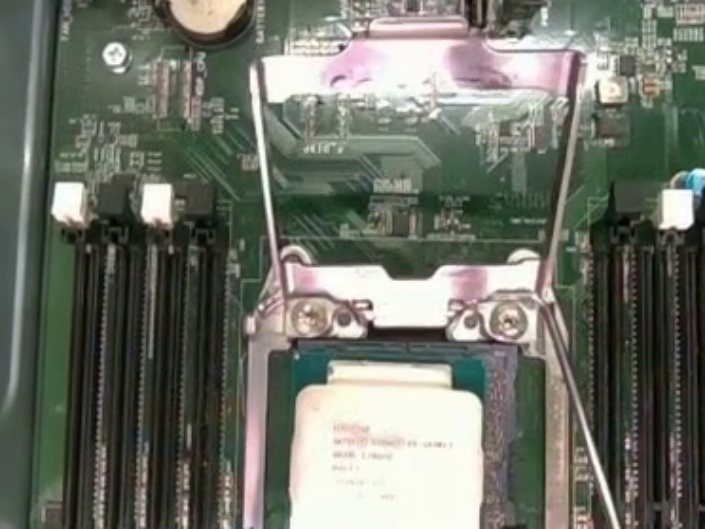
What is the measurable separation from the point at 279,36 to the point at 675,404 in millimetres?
129

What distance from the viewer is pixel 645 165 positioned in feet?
0.601

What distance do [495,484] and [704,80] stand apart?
4.32 inches

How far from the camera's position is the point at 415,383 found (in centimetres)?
17.3

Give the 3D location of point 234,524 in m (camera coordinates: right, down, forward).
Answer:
(-0.028, 0.062, 0.178)

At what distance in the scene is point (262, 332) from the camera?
0.180m

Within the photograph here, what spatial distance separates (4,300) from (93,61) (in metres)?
0.064

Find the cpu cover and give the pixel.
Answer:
(415, 67)

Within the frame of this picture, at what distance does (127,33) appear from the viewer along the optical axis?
0.620 feet

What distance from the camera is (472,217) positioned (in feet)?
0.601

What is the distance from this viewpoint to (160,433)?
179 millimetres

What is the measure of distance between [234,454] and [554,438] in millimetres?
75

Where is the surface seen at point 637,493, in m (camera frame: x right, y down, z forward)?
(0.065, 0.053, 0.175)

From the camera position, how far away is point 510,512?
17.5cm

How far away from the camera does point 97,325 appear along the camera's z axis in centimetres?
18.0
